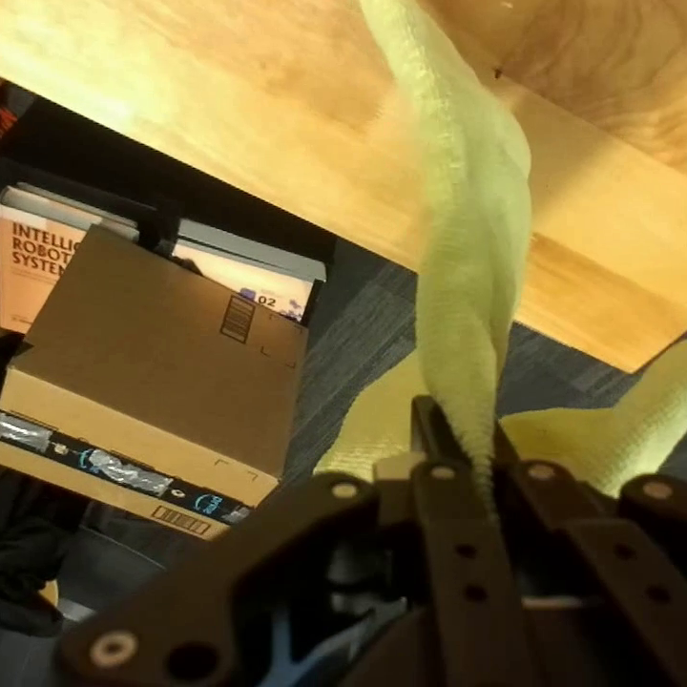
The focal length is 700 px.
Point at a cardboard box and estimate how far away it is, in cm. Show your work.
Pixel: (155, 375)
Edges: (26, 338), (290, 433)
Apparent span = sqrt((290 - 26)**2 + (433 - 338)**2) = 281 px
Physical span ~ 32.9 cm
Depth = focal length * physical span / apparent span = 700 * 32.9 / 281 = 82.0 cm
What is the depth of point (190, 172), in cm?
102.1
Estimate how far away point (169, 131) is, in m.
0.45
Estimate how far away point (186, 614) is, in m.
0.09
